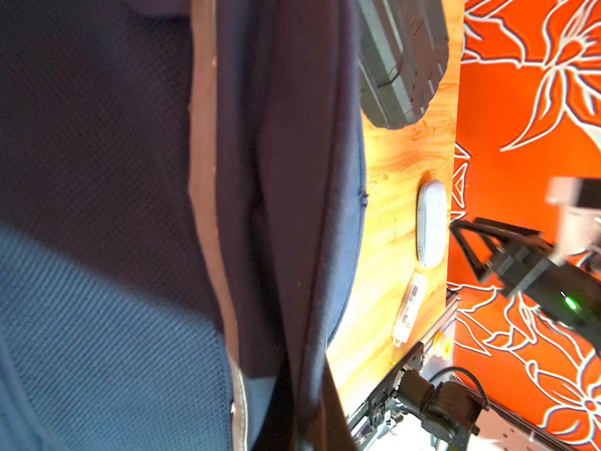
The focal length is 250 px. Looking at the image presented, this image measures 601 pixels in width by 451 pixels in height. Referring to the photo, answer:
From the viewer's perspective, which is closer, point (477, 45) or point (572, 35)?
point (572, 35)

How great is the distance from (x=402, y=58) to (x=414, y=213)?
0.283 metres

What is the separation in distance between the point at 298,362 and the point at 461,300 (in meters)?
0.817

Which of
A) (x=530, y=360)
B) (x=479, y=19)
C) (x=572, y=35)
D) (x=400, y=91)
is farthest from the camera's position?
(x=530, y=360)

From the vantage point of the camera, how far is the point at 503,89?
53.0 cm

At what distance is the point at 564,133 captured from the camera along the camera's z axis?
0.479m

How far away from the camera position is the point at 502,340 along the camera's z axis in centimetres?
67.1

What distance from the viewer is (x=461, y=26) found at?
1.585 feet

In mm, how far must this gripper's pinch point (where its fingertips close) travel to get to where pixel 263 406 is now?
24

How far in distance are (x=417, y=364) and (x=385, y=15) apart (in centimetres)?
63.4

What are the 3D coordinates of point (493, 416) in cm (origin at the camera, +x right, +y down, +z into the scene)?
(32.6, 30.1, 43.2)

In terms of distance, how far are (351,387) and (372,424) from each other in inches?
5.03

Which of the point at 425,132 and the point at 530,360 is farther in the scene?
the point at 530,360

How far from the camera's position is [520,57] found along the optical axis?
0.497m

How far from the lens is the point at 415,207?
486 millimetres

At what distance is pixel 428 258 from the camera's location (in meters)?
0.510

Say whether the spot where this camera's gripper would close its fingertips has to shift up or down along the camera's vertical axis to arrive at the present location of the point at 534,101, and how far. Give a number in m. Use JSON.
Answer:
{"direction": "up", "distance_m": 0.283}

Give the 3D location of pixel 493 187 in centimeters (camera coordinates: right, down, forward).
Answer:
(46.0, -8.5, 59.5)

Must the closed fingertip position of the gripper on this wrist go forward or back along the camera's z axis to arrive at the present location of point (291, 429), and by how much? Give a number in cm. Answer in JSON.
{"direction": "back", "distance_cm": 3.3}

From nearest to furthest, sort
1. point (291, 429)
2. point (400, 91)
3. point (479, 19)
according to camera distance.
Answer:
point (291, 429) → point (400, 91) → point (479, 19)

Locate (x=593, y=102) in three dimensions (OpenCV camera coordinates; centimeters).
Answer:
(52.7, -20.7, 44.1)

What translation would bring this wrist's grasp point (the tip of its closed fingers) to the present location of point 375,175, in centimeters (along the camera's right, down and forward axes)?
(11.5, -12.0, 29.2)

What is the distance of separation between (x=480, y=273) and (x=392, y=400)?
35.3 centimetres

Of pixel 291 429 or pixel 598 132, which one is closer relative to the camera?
pixel 291 429

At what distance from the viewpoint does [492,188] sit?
23.44 inches

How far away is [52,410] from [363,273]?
0.371 metres

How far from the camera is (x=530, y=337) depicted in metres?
0.619
